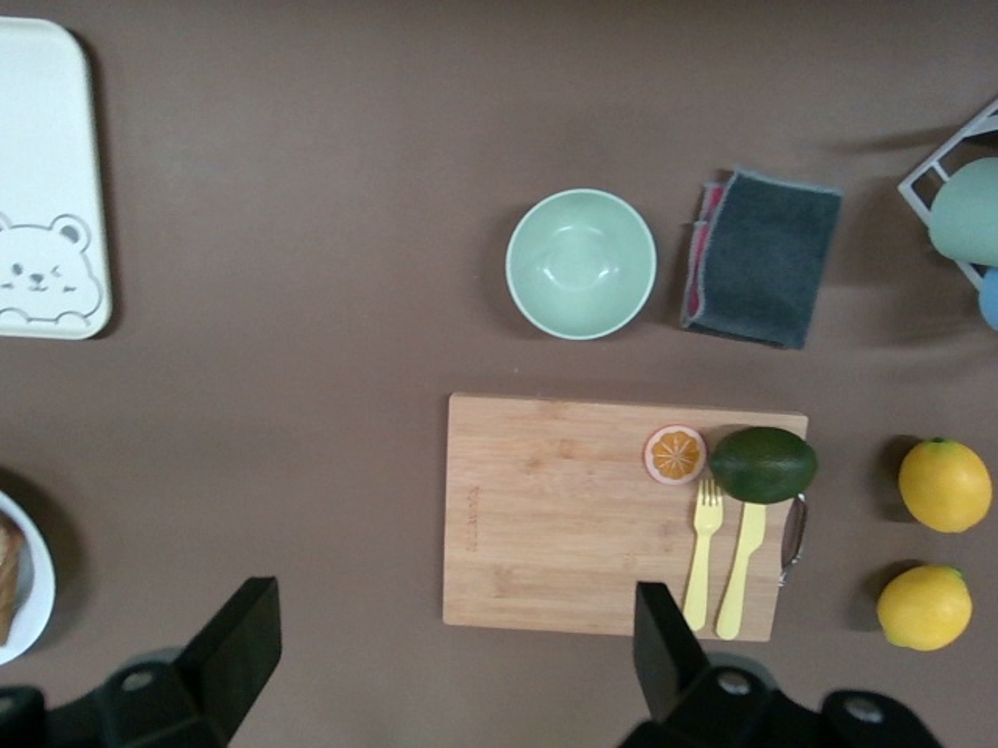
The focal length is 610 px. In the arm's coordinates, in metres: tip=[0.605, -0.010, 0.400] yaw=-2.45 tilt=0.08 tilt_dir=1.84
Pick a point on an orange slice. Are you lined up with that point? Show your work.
Orange slice: at (674, 451)
Where the gripper would land: (501, 357)
Error right in the picture ≈ 0.160 m
Error up in the picture ≈ -0.087 m
Picture right, in the arm's axes = (cos(yaw), sin(yaw)) = (cos(-2.45), sin(-2.45)) = (-0.770, -0.638)
Picture up, in the arm's axes = (-sin(yaw), cos(yaw)) = (0.638, -0.770)
Move = error right × picture right + error up × picture up = 0.160 × (-0.770, -0.638) + (-0.087) × (0.638, -0.770) = (-0.179, -0.035) m
New position = tip + move = (0.605, -0.010) + (-0.179, -0.035) = (0.426, -0.045) m
Distance to move = √((-0.179)² + (-0.035)²) = 0.182 m
Lined up (within 0.02 m)? 0.182 ≥ 0.02, so no
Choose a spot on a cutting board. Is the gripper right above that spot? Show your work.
Cutting board: at (559, 521)
Where the gripper would land: (501, 357)
Error right in the picture ≈ 0.053 m
Error up in the picture ≈ -0.160 m
Picture right, in the arm's axes = (cos(yaw), sin(yaw)) = (cos(-2.45), sin(-2.45)) = (-0.770, -0.638)
Picture up, in the arm's axes = (-sin(yaw), cos(yaw)) = (0.638, -0.770)
Move = error right × picture right + error up × picture up = 0.053 × (-0.770, -0.638) + (-0.160) × (0.638, -0.770) = (-0.143, 0.089) m
New position = tip + move = (0.605, -0.010) + (-0.143, 0.089) = (0.462, 0.079) m
Distance to move = √((-0.143)² + 0.089²) = 0.168 m
Lined up (within 0.02 m)? 0.168 ≥ 0.02, so no
